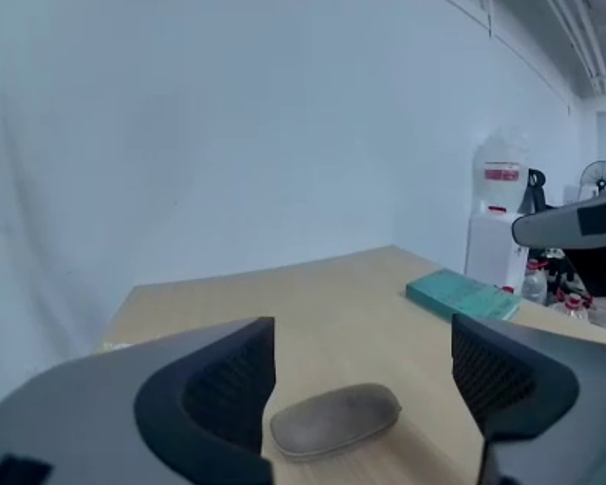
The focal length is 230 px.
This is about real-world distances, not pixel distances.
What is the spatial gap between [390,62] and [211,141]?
2.698 ft

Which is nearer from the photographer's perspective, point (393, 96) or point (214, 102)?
point (214, 102)

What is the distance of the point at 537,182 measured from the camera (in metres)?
1.255

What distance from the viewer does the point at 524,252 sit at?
1.020 metres

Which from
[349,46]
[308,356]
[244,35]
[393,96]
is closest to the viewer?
[308,356]

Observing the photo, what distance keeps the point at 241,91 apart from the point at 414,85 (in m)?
0.782

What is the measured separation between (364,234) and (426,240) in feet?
1.329

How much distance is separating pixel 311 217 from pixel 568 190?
9.025 feet

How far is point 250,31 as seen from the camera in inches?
25.09

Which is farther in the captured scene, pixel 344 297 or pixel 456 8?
pixel 456 8

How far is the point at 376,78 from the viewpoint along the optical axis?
79.4 cm

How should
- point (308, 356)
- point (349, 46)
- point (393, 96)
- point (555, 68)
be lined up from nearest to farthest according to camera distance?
point (308, 356) < point (349, 46) < point (393, 96) < point (555, 68)

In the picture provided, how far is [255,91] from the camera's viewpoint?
2.351ft

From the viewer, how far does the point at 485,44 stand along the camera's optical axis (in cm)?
85.8

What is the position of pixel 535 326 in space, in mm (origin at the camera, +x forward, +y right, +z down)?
(352, 507, 222)

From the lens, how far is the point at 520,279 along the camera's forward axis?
3.539ft

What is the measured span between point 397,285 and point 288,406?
0.468 m

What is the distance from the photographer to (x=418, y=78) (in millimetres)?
834

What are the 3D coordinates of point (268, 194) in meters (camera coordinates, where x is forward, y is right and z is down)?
(0.839, -0.126, -0.170)

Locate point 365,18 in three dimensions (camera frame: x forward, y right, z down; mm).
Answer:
(694, 212, -960)

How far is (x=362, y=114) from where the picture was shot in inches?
32.71

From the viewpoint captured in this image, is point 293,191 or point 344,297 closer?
point 344,297

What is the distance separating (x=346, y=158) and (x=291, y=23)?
57.7cm
